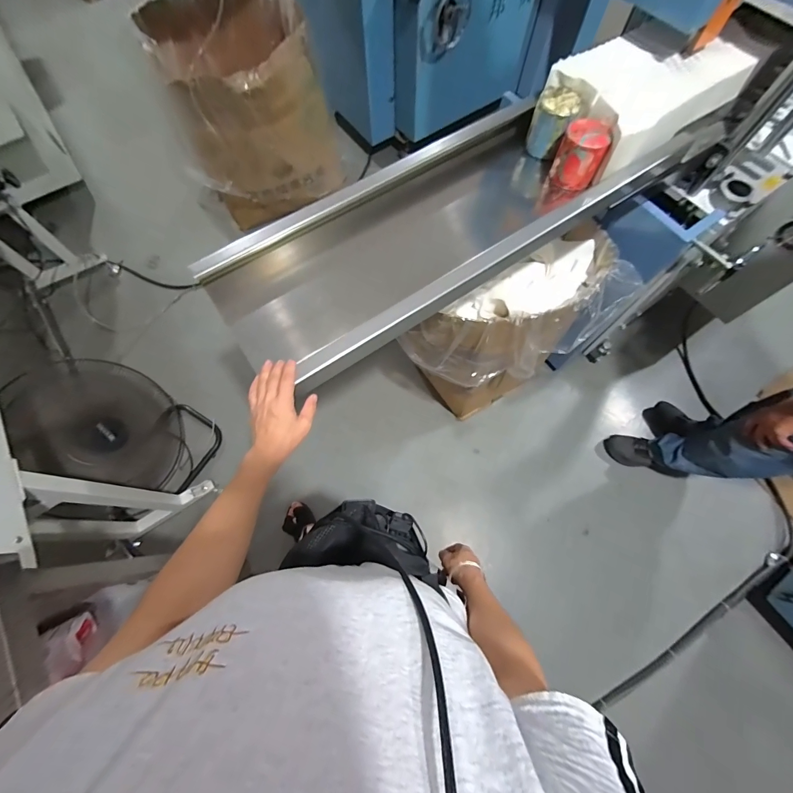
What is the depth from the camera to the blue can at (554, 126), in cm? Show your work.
Opposite edges: (569, 87), (528, 154)
Actual span across the line of sight ≈ 16.5 cm
Apparent span = √((569 − 528)² + (154 − 87)²) = 79 px
Focal length ≈ 350 px
Distance = focal length × actual span ÷ apparent span = 350 × 16.5 ÷ 79 = 73.1 cm
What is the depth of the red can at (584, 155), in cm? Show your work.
Opposite edges: (596, 119), (564, 191)
Actual span across the line of sight ≈ 16.0 cm
Apparent span = √((596 − 564)² + (191 − 119)²) = 79 px
Distance = focal length × actual span ÷ apparent span = 350 × 16.0 ÷ 79 = 70.9 cm
